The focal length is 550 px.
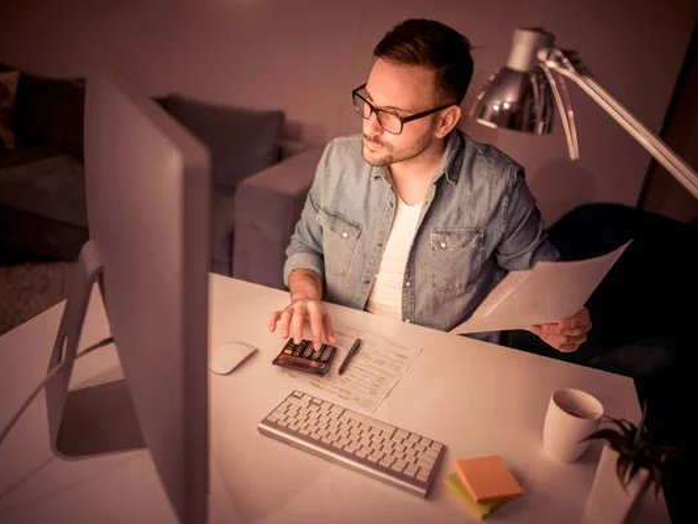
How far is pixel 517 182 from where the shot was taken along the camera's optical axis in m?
1.39

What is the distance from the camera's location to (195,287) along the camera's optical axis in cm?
42

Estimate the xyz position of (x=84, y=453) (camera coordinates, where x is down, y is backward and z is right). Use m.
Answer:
(0.27, -0.79, -0.38)

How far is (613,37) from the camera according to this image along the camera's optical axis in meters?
2.40

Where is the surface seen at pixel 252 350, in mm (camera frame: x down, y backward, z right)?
(172, -1072, -188)

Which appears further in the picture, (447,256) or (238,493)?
(447,256)

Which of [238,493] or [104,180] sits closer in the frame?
[104,180]

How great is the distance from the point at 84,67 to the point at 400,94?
9.77 feet

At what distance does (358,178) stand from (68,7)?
2903 millimetres

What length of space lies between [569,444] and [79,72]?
3.67 meters

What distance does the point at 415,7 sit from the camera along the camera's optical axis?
2.63 metres

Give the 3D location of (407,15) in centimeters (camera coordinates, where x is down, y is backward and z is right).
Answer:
(-119, -265, 28)

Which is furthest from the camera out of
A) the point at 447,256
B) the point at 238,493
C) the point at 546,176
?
the point at 546,176

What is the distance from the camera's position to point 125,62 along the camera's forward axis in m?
3.36

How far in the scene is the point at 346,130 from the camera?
3023 millimetres

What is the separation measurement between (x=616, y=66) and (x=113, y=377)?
2411 millimetres

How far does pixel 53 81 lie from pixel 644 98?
3.07 metres

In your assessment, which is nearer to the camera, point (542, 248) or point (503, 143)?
point (542, 248)

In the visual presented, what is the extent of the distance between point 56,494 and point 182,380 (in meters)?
0.44

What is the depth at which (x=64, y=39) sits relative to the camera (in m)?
3.45

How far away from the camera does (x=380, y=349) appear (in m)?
1.12

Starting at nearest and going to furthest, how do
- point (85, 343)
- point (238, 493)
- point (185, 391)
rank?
1. point (185, 391)
2. point (238, 493)
3. point (85, 343)

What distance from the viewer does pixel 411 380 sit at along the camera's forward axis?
1041mm
